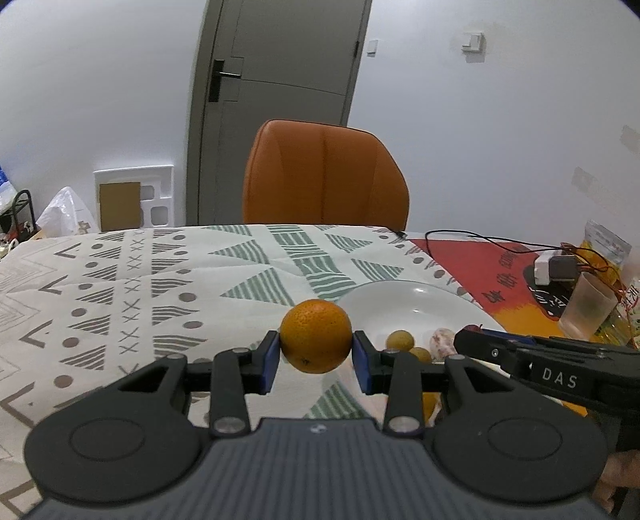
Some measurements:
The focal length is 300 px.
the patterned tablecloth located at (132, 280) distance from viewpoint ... 29.5 centimetres
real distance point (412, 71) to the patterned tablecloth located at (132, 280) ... 136.0 centimetres
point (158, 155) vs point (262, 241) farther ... point (158, 155)
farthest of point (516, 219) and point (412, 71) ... point (412, 71)
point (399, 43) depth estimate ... 112.1 centimetres
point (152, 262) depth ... 33.1 centimetres
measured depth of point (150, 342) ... 22.6 centimetres
